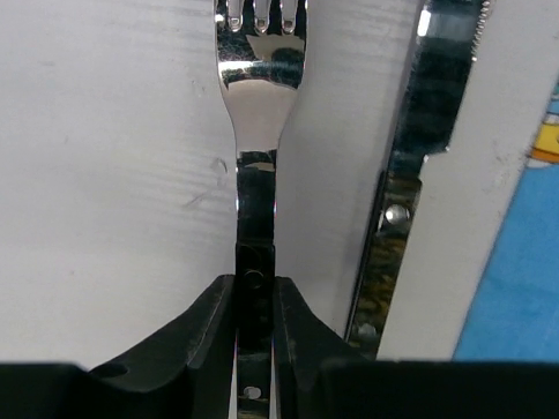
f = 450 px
Input: How far into the scene is pixel (x=491, y=331), counting from the camera? Use centimeters.
Output: 16.5
Input: How far into the scene is the fork at (x=256, y=89), counting from the camera? Use centimeters.
Output: 12.3
Input: Which object lies further away from the lens, pixel (x=214, y=379) or pixel (x=438, y=287)?
Output: pixel (x=438, y=287)
Input: Tell me how far it is between the fork at (x=256, y=89) and the knife at (x=433, y=102). Use centimeters.
Output: 5.3
Input: Is pixel (x=349, y=229) less than 7 centimetres out from the lens?
Output: no
